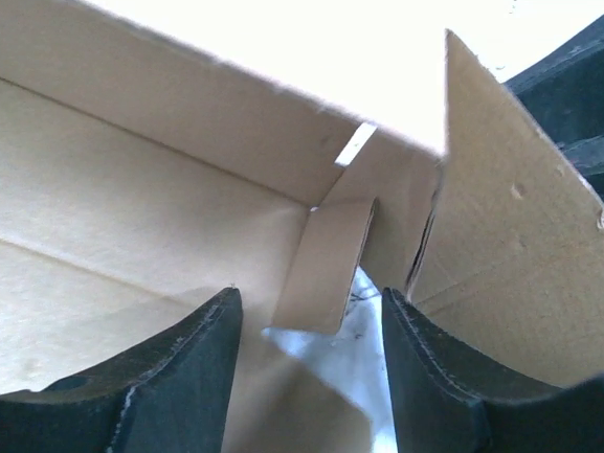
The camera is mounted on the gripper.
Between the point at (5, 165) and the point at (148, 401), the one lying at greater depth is the point at (5, 165).
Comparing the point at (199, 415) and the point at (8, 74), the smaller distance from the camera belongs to the point at (199, 415).
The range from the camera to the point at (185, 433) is 9.1 centimeters.
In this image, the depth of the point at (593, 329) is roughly 9.2 centimeters.
